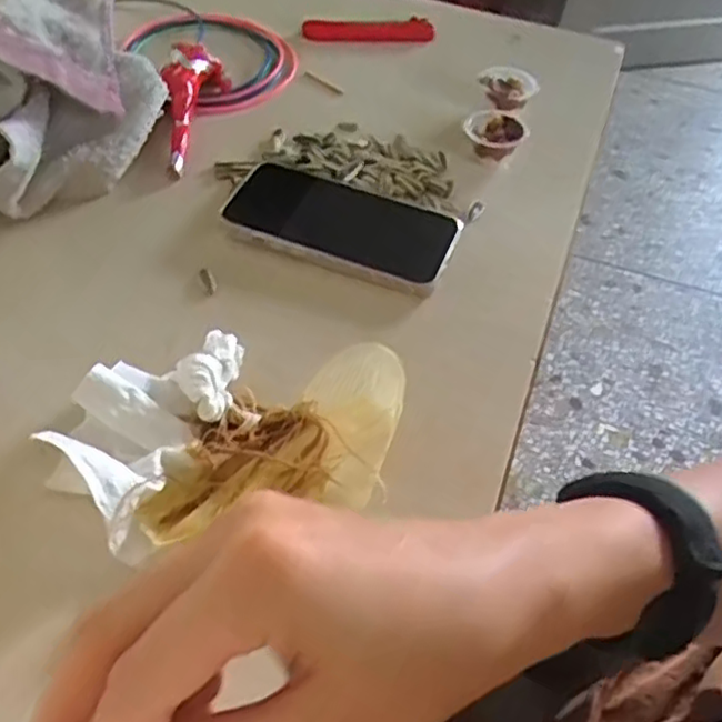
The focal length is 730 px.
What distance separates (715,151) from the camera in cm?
180.1

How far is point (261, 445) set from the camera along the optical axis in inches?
13.69

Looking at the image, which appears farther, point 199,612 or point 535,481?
point 535,481

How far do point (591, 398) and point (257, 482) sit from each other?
3.376ft

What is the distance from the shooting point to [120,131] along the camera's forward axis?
471 mm

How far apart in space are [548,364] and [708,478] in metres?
0.999

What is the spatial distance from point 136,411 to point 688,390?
3.831 ft

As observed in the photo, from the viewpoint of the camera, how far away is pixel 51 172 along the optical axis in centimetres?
45.8

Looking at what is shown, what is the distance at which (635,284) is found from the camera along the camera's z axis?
56.81 inches

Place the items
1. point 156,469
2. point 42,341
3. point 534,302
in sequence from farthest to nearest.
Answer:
point 534,302 > point 42,341 > point 156,469

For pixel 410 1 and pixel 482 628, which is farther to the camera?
pixel 410 1

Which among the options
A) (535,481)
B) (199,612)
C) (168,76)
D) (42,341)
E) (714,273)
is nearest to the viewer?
(199,612)

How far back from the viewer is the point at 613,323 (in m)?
1.378

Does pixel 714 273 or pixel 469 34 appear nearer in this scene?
pixel 469 34

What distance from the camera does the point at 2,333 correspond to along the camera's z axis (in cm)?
40.4

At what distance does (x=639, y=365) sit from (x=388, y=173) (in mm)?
965

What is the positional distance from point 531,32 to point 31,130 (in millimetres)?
415

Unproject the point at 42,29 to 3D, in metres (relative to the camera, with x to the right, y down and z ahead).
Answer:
(-0.198, -0.206, 0.456)

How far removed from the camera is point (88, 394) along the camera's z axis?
35.4 centimetres

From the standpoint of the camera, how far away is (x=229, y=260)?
1.469ft

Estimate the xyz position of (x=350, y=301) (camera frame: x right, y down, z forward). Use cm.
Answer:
(-0.6, -3.6, 43.9)

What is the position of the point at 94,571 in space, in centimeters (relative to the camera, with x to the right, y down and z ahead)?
(-11.7, 9.2, 32.2)

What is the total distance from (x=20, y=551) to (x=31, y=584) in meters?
0.018
